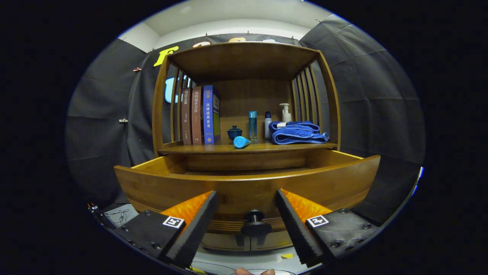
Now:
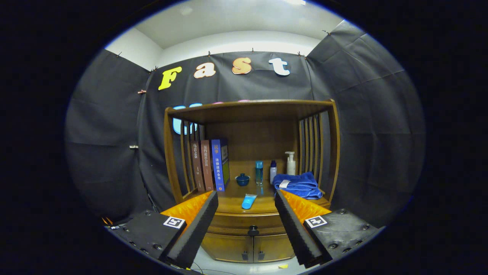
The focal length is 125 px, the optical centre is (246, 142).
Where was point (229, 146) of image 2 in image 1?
[221, 101]
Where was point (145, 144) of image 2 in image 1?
[135, 117]
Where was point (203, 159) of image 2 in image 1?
[193, 105]
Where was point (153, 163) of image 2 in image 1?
[140, 137]
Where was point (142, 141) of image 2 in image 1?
[132, 114]
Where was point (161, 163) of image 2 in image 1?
[149, 135]
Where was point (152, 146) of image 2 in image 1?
[142, 119]
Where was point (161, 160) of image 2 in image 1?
[148, 132]
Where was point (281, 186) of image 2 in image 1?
[279, 125]
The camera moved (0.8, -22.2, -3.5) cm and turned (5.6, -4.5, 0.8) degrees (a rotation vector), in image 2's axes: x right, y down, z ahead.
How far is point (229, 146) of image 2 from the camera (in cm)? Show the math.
Match in image 1: (221, 101)
Lens distortion: too large to triangulate
Depth ≈ 74.6 cm
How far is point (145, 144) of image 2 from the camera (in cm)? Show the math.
Match in image 1: (135, 117)
Lens distortion: too large to triangulate
Depth ≈ 112.0 cm
